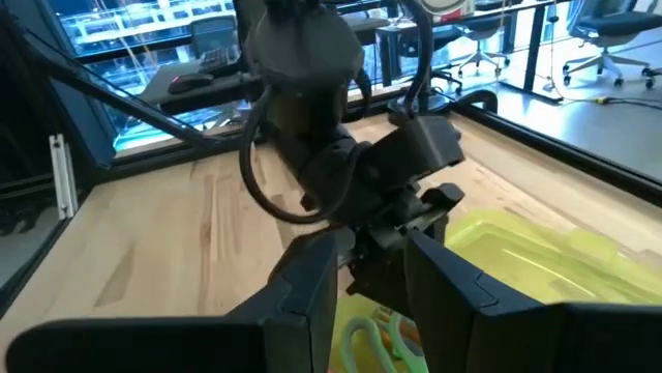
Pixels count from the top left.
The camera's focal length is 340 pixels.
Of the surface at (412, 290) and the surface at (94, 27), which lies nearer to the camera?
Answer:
the surface at (412, 290)
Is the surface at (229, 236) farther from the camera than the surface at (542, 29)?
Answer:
no
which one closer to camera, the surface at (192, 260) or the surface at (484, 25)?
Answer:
the surface at (192, 260)
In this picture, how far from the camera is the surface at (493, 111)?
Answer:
660 mm
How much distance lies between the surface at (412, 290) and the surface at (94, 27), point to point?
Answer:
3571 mm
